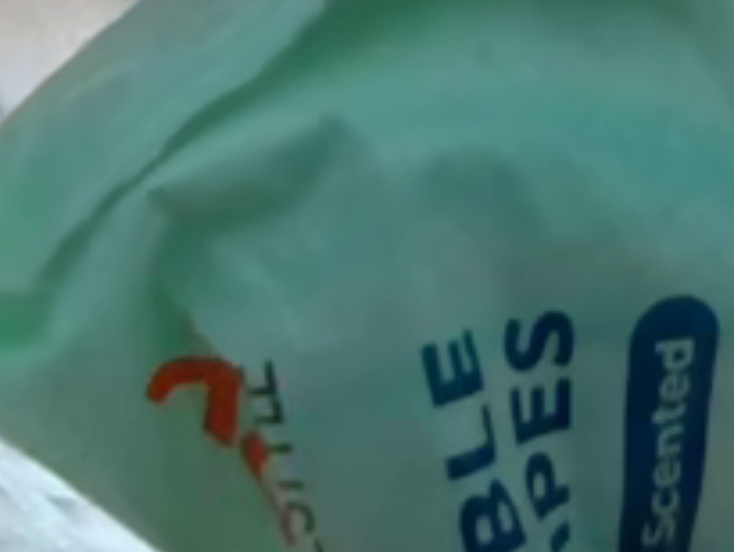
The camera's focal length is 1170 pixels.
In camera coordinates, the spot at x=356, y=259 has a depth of 6.6cm.
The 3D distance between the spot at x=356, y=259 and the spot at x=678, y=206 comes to 1.9cm.
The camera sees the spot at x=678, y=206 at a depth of 6.7cm.
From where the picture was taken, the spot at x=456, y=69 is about 6.6cm away.
